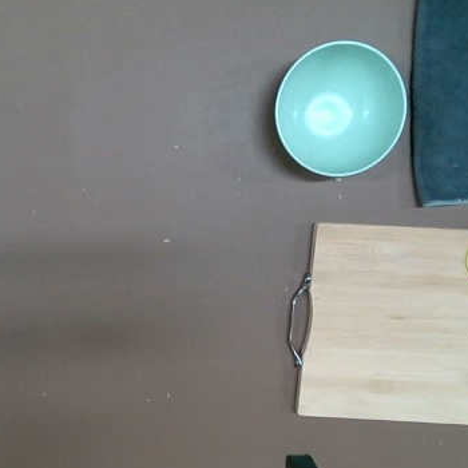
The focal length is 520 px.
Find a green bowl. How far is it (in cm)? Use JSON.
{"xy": [342, 94], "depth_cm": 55.2}
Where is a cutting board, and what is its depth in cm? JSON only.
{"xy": [408, 340], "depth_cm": 61.3}
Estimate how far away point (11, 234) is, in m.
0.609
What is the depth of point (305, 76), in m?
0.538
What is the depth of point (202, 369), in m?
0.635
